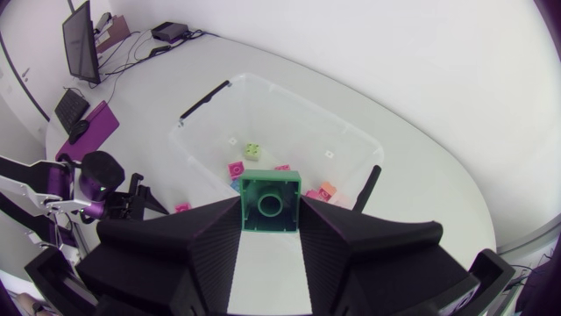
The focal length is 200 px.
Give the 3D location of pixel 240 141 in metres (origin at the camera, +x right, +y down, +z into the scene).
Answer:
(-0.072, -0.014, 0.444)

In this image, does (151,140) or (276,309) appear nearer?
(276,309)

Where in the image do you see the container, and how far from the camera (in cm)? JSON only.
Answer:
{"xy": [289, 97], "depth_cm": 31.5}

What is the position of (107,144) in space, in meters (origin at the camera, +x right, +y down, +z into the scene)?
(-0.526, -0.011, 0.474)

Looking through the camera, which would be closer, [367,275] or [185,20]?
[367,275]

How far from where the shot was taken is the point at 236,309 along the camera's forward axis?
0.278m

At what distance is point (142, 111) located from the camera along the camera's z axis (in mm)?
544

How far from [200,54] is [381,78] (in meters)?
0.665

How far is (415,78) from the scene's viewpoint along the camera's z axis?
16.56 inches

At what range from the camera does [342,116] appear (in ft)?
1.708

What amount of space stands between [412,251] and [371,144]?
0.838 feet

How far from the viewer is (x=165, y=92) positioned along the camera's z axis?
0.584m

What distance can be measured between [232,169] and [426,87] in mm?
553

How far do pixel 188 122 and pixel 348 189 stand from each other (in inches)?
11.55

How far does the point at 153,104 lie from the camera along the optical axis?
556 mm

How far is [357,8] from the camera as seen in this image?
15.37 inches

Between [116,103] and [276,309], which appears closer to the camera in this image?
[276,309]

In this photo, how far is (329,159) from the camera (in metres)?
0.344
